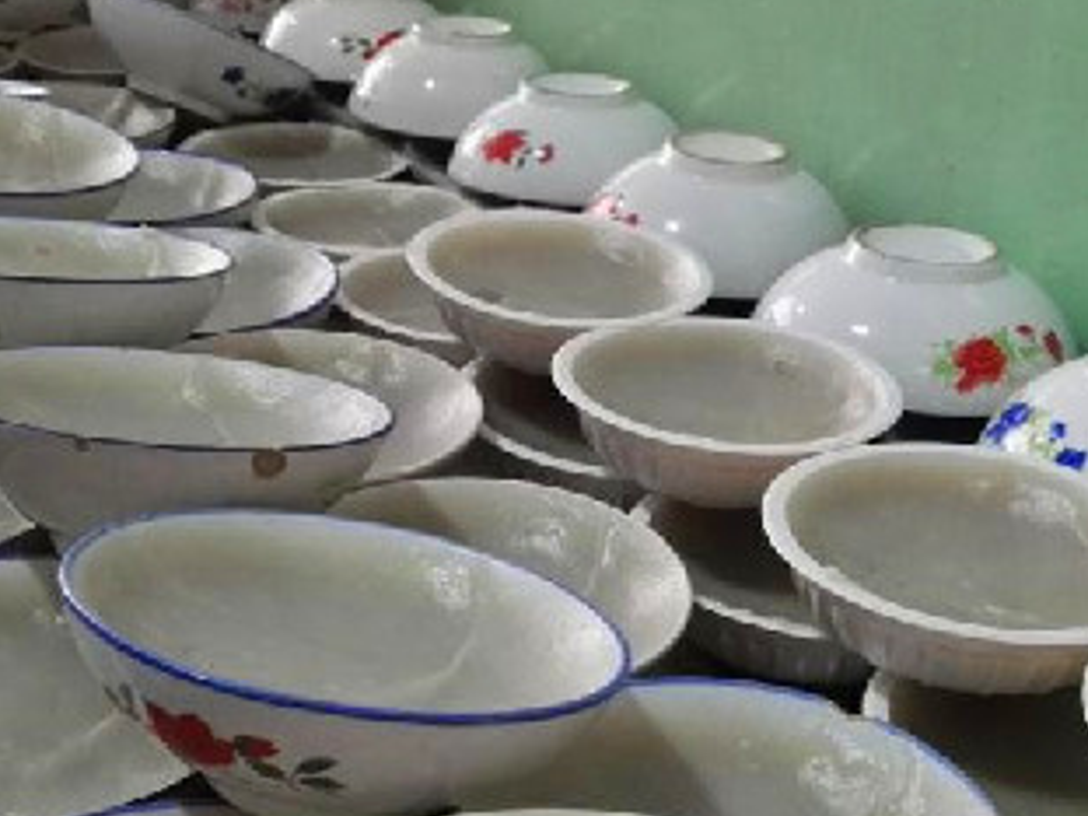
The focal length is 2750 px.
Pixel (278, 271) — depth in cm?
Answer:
137.1 centimetres.
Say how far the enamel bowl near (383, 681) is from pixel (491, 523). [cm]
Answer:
20.8 centimetres.
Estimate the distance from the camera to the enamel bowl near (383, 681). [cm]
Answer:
93.8 centimetres.
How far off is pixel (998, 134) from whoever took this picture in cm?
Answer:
133.6 centimetres.
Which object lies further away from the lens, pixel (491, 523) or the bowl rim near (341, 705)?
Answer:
Pixel (491, 523).
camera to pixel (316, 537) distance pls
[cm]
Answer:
97.2 centimetres.
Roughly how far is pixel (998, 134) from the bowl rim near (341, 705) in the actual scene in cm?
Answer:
62.7 centimetres.
